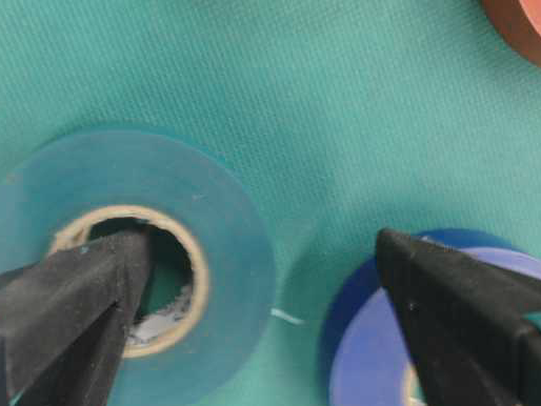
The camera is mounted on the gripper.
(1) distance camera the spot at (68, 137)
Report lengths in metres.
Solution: 0.151 m
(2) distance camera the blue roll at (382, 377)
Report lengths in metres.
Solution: 0.174 m
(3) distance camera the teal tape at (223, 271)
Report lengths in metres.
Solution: 0.162 m
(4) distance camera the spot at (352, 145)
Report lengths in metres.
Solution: 0.178 m
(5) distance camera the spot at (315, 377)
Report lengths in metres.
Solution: 0.190 m
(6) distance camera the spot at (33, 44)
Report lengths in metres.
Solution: 0.159 m
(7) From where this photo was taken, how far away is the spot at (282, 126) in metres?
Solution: 0.174 m
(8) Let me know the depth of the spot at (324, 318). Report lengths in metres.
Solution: 0.187 m
